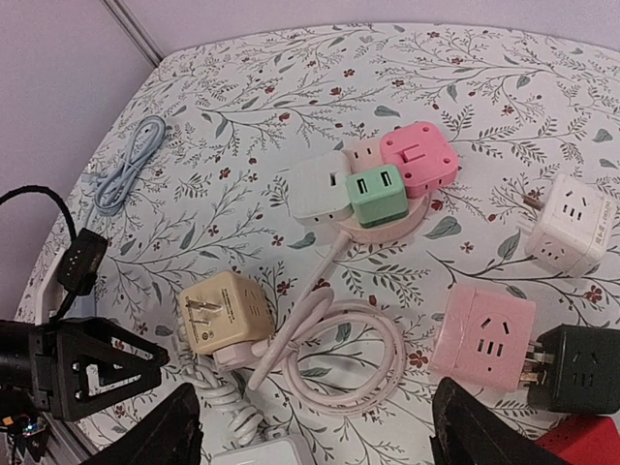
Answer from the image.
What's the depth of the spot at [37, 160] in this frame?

Approx. 19.5 inches.

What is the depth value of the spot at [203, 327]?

Approx. 9.5 inches.

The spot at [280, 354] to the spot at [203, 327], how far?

Approx. 2.7 inches.

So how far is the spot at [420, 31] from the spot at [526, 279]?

Approx. 15.1 inches.

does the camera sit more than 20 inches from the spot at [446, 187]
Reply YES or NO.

NO.

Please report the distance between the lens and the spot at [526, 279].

Approx. 9.1 inches.

